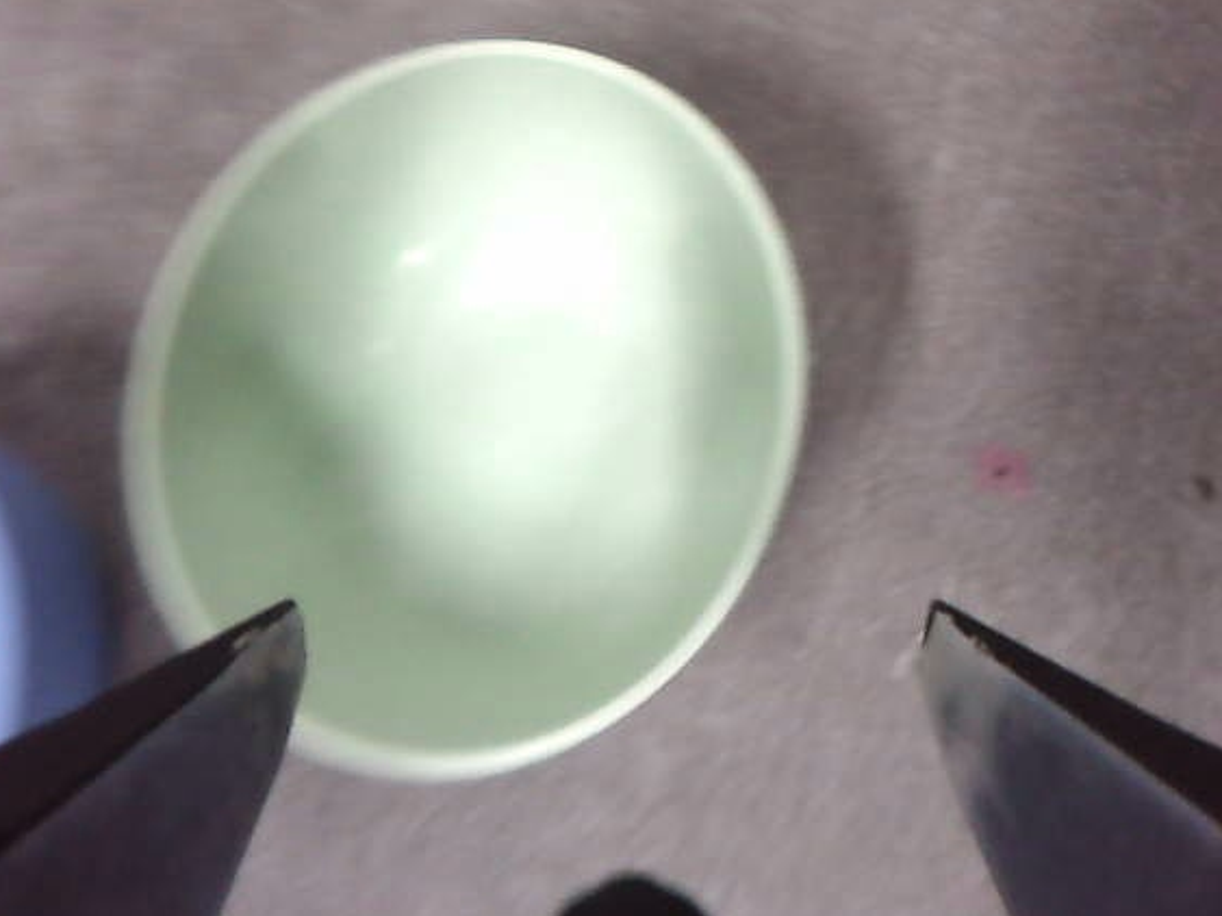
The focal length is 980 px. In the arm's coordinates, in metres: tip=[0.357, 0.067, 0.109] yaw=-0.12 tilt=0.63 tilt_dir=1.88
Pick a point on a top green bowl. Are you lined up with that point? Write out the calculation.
Top green bowl: at (465, 391)
Spot straight below the gripper: (744, 654)
Offset right in the picture ≈ -0.067 m
Offset up in the picture ≈ 0.062 m
Picture right, in the arm's axes = (cos(yaw), sin(yaw)) = (cos(-0.12), sin(-0.12)) = (0.993, -0.120)
Picture up, in the arm's axes = (-sin(yaw), cos(yaw)) = (0.120, 0.993)
Move = offset right × picture right + offset up × picture up = -0.067 × (0.993, -0.120) + 0.062 × (0.120, 0.993) = (-0.059, 0.070) m
Target = tip + move = (0.357, 0.067) + (-0.059, 0.070) = (0.298, 0.137) m
Length of the move = √((-0.059)² + 0.070²) = 0.092 m
Lined up (within 0.02 m)? 0.092 ≥ 0.02, so no
